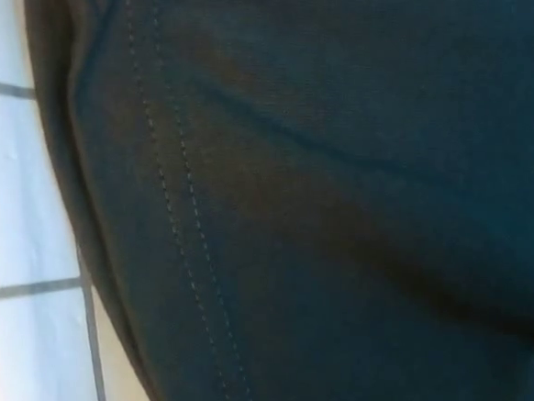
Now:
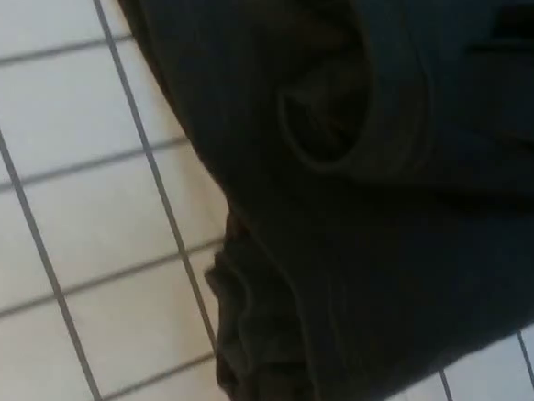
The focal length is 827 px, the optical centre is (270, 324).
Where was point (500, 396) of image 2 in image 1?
out of view
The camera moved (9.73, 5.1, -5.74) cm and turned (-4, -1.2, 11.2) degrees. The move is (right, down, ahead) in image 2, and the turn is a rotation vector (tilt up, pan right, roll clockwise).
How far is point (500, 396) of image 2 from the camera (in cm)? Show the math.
Same point in image 1: out of view, so can't triangulate
Estimated depth ≈ 35.5 cm
